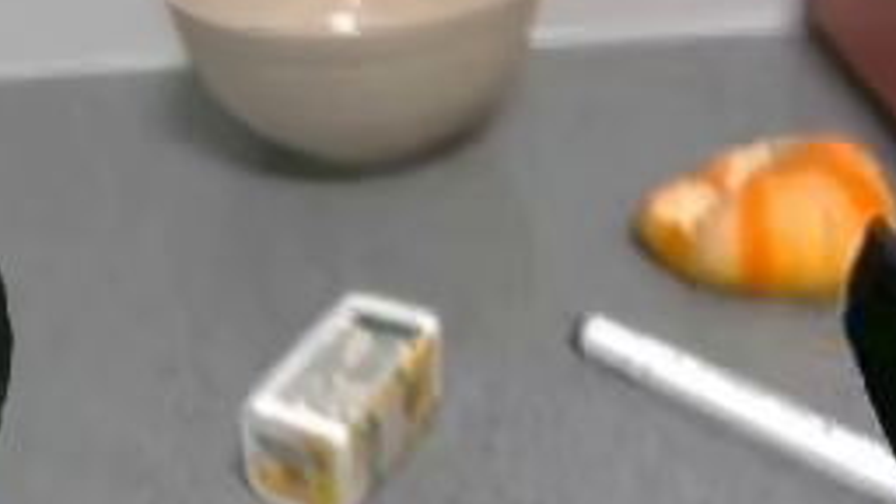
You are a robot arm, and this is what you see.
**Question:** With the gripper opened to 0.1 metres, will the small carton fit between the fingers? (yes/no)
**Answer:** yes

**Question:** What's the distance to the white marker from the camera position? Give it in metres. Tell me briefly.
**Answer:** Roughly 0.408 metres from the viewpoint.

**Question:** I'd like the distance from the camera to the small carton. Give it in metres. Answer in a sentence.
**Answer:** Its depth is about 0.381 metres.

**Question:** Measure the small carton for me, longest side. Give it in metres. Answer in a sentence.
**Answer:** I'd put the small carton at 0.090 metres.

